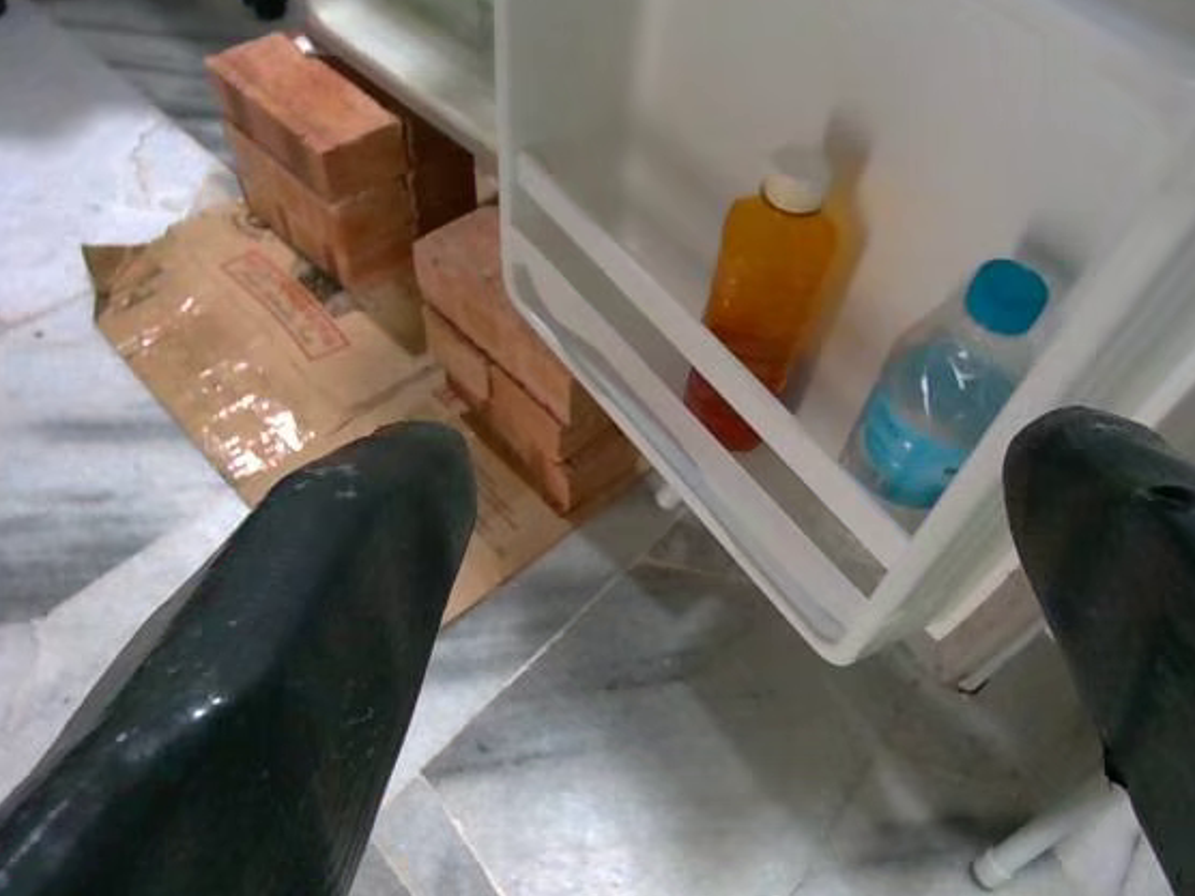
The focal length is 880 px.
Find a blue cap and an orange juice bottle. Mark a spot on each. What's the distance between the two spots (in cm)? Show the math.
Blue cap: at (1006, 297), depth ≈ 32.6 cm
Orange juice bottle: at (776, 254), depth ≈ 41.1 cm
Offset across the image ≈ 8.4 cm
Depth offset = 41.1 − 32.6 = 8.5 cm
Total distance = √(offset across the image² + depth offset²) = √(8.4² + 8.5²) = 12.0 cm
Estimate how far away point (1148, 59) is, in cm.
22.2
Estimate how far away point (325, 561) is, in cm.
6.5
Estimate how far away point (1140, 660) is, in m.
0.075
